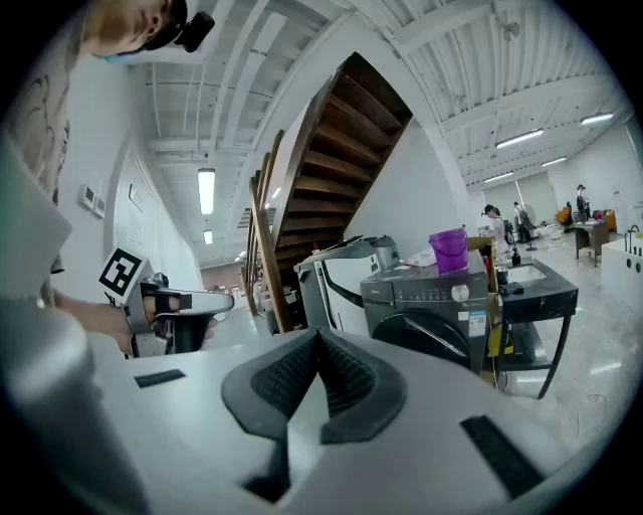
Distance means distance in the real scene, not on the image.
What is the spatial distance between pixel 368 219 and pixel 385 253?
0.742m

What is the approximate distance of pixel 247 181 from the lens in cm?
211.8

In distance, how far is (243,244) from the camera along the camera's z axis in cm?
450.2

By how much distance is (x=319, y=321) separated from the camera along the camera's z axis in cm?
125.0

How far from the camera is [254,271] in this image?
2.689 meters

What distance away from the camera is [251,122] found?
119.9 centimetres

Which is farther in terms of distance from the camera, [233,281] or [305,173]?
[233,281]

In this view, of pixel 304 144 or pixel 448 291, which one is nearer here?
pixel 448 291

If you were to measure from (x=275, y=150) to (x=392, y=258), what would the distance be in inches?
69.06

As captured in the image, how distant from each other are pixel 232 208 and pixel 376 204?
2.780 meters

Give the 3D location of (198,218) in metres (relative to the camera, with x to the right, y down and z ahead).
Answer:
(-2.783, -0.846, 2.832)

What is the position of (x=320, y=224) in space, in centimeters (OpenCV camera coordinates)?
(-1.1, -44.7, 213.3)

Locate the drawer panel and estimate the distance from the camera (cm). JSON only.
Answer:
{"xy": [389, 299], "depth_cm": 68.1}

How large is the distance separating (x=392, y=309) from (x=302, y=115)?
5.505 ft

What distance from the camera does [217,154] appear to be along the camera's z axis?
1.465 metres

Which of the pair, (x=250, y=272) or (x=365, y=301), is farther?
(x=250, y=272)

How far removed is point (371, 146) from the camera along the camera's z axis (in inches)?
62.79

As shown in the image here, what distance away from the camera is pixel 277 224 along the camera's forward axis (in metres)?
1.729
